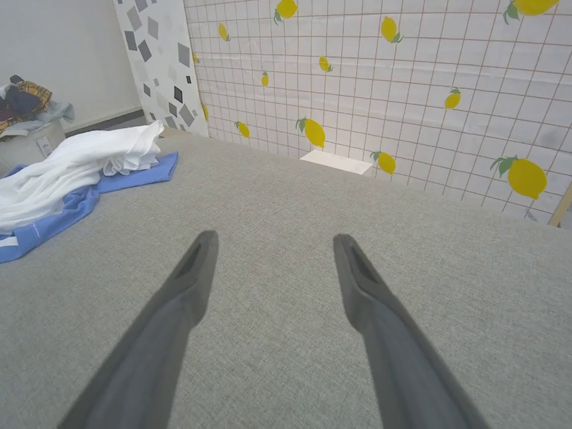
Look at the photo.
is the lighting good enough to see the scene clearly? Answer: yes, the scene is evenly lit and easy to make out.
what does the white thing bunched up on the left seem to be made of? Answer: soft cloth
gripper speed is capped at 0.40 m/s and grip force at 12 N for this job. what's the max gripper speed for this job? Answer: the gripper speed is capped at 0.40 m/s.
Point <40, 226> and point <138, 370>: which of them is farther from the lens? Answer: point <40, 226>
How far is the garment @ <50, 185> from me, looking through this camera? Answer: 33.9 centimeters
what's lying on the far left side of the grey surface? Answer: a pile of white and blue fabric
